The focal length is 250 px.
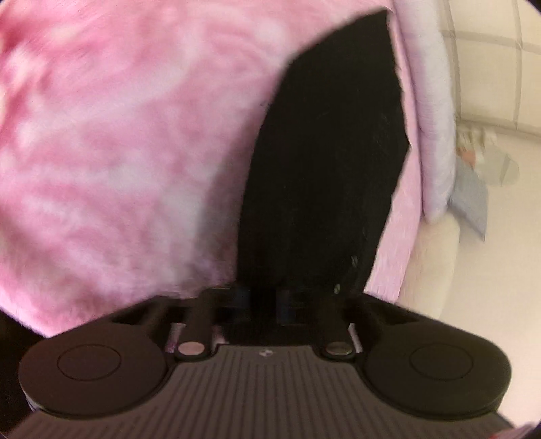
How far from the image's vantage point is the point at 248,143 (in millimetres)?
156

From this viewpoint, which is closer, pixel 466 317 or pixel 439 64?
pixel 439 64

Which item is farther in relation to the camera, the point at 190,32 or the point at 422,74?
the point at 422,74

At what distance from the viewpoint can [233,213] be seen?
0.155 metres

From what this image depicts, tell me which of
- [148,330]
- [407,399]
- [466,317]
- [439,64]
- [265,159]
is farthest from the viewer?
[466,317]

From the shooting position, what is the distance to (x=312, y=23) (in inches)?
7.93

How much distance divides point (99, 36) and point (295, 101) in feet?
0.479

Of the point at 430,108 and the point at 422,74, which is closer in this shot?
the point at 422,74

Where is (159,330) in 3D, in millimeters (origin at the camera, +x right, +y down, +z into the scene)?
(-35, 39, 71)

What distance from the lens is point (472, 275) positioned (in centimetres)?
102.7

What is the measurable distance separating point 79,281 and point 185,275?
0.061 meters

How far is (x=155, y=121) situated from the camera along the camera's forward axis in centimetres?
10.4

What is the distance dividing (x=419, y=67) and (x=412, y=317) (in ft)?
2.838

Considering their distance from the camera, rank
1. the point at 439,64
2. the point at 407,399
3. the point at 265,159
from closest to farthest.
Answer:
the point at 407,399, the point at 265,159, the point at 439,64

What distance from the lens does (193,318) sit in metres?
0.075

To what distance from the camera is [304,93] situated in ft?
0.602

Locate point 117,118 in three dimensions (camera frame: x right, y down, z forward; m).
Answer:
(-0.064, -0.042, 0.089)

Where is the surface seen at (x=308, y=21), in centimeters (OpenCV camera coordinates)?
(4.4, -19.6, 19.6)

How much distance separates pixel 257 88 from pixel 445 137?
1025mm

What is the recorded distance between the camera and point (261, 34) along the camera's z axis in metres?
0.149

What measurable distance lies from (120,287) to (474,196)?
1.584 m

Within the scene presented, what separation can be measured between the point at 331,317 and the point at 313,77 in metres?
0.192

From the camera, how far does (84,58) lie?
0.068 m
